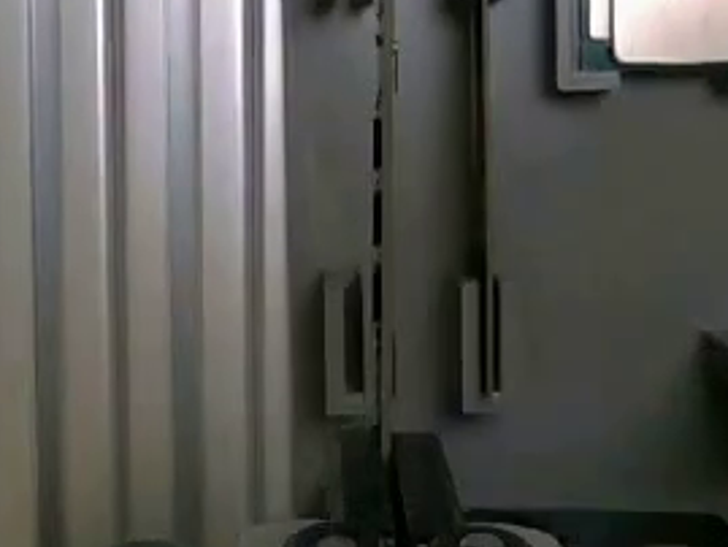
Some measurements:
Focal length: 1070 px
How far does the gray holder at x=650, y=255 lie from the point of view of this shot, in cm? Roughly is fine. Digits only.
31
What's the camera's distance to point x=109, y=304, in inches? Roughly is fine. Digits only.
12
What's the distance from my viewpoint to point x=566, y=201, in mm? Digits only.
304
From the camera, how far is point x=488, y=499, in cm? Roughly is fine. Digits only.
32
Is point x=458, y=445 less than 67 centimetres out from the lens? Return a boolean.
true
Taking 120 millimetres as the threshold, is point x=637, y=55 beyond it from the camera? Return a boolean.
true
